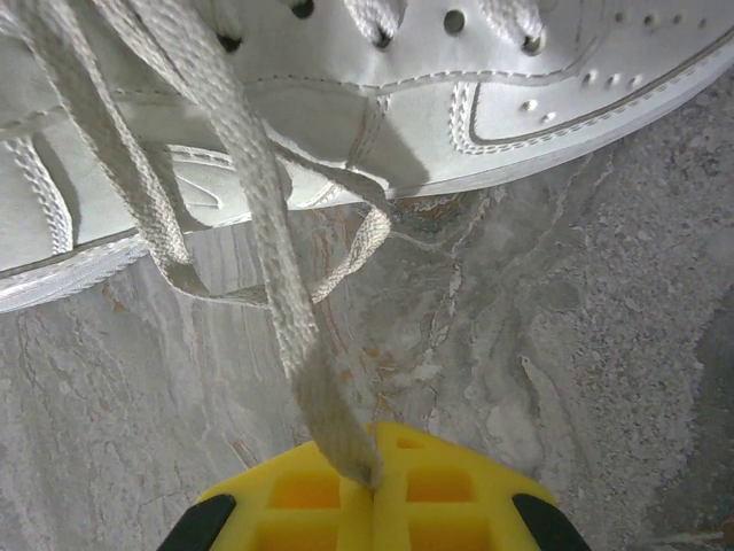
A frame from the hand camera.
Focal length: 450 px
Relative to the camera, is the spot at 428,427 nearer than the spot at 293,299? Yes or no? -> No
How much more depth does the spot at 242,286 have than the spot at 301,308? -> 97 mm
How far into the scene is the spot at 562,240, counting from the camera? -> 148 mm
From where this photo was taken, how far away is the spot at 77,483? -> 170 mm
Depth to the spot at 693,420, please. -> 149 mm
